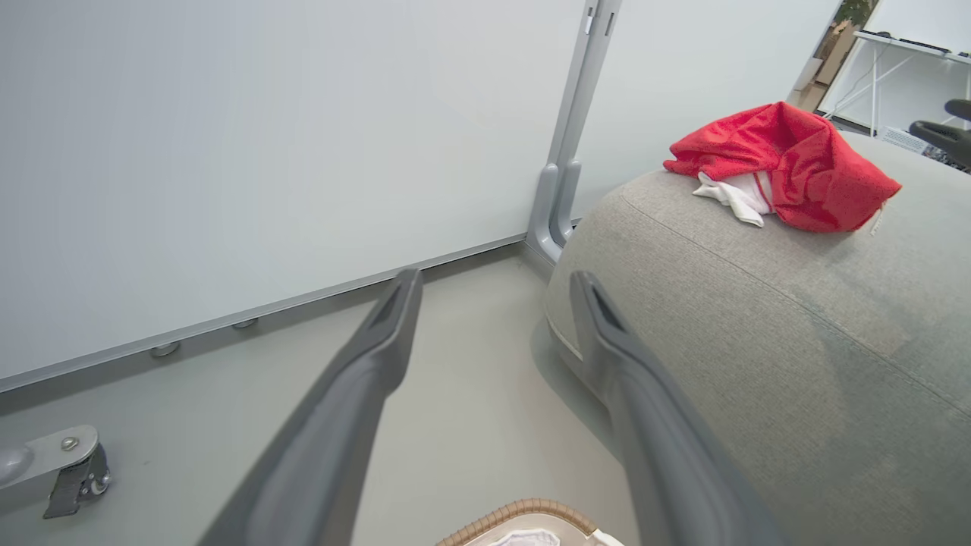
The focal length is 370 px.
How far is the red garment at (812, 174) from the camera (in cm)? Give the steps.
Actual size ~ 19.5 cm
Opposite edges: (705, 126), (881, 205)
Apparent size = sqrt((881 - 705)**2 + (205 - 126)**2) = 193 px
Depth = focal length * actual size / apparent size = 370 * 19.5 / 193 = 37.4 cm
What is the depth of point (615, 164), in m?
0.865
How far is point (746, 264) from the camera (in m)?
0.355
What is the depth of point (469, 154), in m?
0.608
